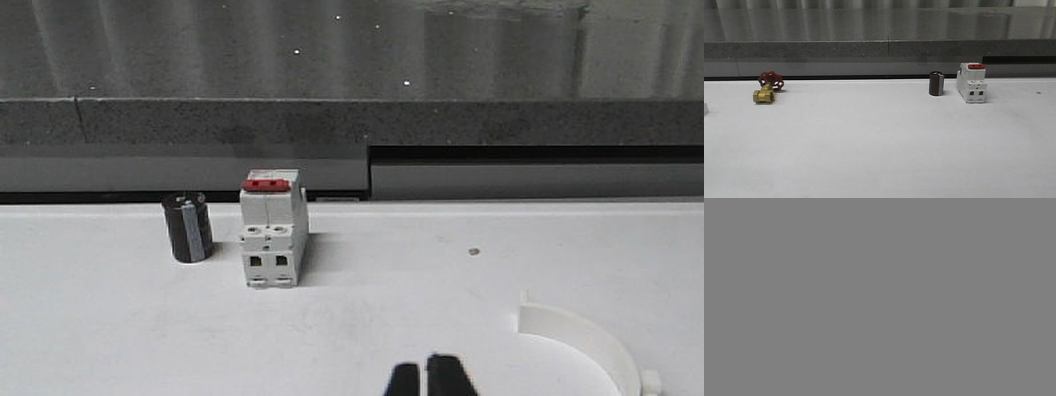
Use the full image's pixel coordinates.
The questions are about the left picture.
The dark cylinder at (187, 228) from the red switch at (272, 229), distance?
[A] 1.4 in
[B] 3.1 in
[C] 6.7 in
[B]

Does the width of the dark cylinder at (187, 228) exceed 1.9 in?
[A] No
[B] Yes
[A]

Estimate the actual length of the dark cylinder at (187, 228).
[A] 2.1 in
[B] 3.3 in
[C] 8.0 in
[D] 5.1 in
[A]

